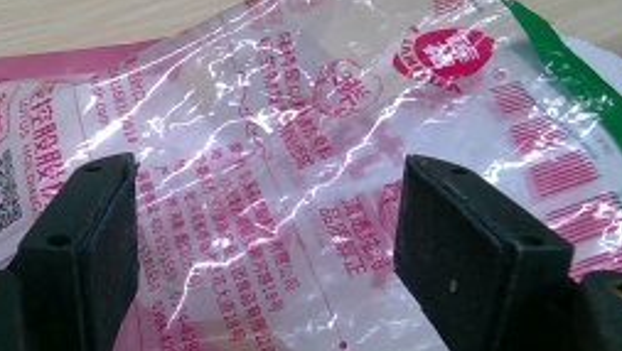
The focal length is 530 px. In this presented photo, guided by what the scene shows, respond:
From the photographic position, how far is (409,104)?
0.150 m

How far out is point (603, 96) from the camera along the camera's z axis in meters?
0.156

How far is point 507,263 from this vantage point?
7.7cm

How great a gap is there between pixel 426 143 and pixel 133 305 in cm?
8.4

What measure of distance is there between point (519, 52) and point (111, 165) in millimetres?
122

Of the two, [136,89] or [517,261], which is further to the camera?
[136,89]

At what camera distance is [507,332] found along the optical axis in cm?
7.9

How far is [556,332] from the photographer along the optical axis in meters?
0.077

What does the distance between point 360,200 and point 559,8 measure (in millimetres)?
228

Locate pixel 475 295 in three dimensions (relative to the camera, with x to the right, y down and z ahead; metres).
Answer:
(0.024, 0.018, 0.083)

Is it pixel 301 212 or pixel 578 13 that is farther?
pixel 578 13

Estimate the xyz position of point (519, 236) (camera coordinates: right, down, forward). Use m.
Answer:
(0.028, 0.009, 0.078)

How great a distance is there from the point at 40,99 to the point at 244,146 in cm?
5.8

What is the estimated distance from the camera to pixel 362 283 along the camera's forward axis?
124 millimetres

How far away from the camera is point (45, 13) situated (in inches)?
8.92

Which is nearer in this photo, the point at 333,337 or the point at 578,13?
the point at 333,337

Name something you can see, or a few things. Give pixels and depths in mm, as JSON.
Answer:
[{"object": "pouch", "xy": [303, 148], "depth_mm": 140}]

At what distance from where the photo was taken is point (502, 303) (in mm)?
78
